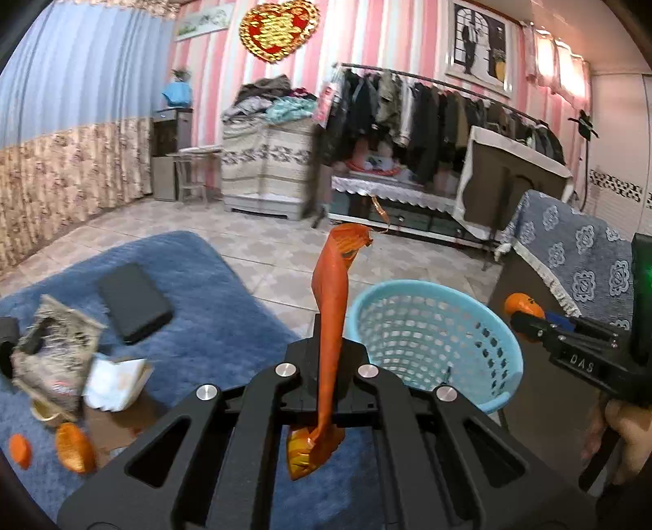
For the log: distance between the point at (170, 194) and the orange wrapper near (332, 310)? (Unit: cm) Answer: 290 cm
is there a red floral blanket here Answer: no
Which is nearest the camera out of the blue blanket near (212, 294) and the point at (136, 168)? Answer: the blue blanket near (212, 294)
